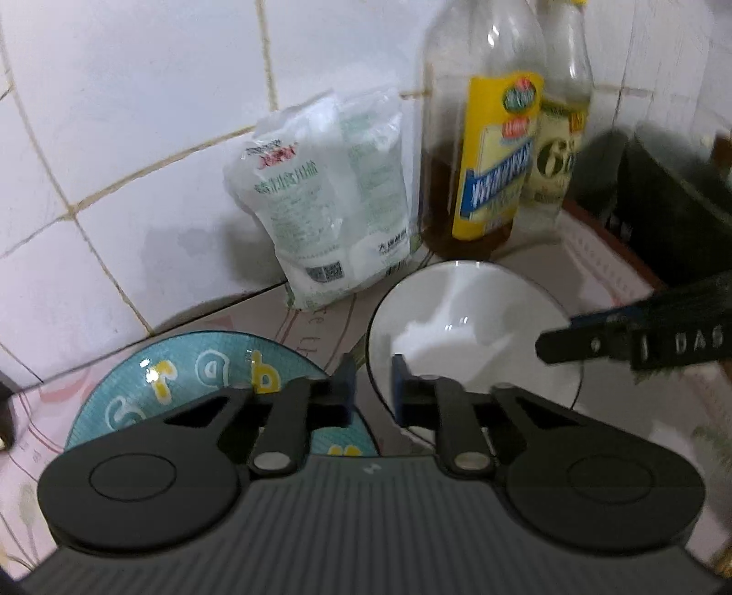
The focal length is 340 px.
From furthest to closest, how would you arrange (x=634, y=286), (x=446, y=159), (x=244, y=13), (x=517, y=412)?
1. (x=634, y=286)
2. (x=446, y=159)
3. (x=244, y=13)
4. (x=517, y=412)

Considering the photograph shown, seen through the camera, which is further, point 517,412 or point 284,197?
point 284,197

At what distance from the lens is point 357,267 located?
232mm

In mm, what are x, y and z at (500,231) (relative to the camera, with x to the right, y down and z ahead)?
(113, -45, 278)

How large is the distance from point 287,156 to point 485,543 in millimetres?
192

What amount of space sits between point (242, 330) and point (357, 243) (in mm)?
112

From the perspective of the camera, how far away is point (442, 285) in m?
0.21

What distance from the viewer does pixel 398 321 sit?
0.20m

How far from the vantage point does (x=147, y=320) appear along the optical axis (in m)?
0.24

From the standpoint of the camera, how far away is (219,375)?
191mm

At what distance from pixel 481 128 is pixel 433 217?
3.84 inches

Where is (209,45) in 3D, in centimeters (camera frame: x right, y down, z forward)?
(-8.8, -13.1, 13.8)

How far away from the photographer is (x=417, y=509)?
0.155 feet

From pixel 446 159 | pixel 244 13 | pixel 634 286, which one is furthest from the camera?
pixel 634 286

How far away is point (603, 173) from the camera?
1.415ft

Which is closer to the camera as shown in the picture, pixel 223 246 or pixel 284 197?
pixel 284 197

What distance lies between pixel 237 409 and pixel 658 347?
5.79 inches

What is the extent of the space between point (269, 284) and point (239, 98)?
156 mm

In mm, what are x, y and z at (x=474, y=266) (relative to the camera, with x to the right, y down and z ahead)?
(65, -11, 205)

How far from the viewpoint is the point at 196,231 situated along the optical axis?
217 mm

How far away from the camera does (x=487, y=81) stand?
16.9cm

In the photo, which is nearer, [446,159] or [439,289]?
[439,289]

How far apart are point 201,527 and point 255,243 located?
228 mm
